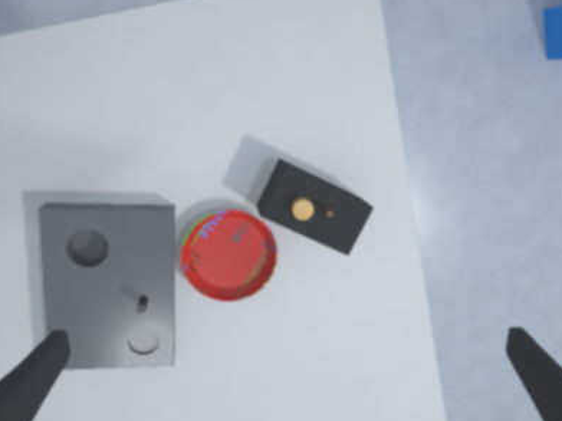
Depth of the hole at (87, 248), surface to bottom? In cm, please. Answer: 1.7
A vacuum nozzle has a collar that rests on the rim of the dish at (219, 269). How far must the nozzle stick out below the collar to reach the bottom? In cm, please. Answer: 0.9
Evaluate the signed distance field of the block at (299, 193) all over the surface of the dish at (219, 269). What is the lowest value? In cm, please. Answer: 0.5
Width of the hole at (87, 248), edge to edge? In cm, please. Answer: 2.9
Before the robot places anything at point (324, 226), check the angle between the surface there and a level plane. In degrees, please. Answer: 0
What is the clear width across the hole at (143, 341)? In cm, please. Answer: 2.3
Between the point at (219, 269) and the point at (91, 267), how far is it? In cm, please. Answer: 9.3
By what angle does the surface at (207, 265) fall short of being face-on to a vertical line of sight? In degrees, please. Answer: 0
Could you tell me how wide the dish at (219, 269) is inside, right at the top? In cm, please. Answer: 7.1
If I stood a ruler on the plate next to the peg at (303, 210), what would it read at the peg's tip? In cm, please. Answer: 0.8
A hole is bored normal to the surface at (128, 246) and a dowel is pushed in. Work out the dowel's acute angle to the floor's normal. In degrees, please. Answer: 0
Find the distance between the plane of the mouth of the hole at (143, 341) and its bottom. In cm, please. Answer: 0.5
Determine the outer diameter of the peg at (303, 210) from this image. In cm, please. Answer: 1.4
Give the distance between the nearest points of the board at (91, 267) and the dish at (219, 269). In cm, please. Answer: 0.4
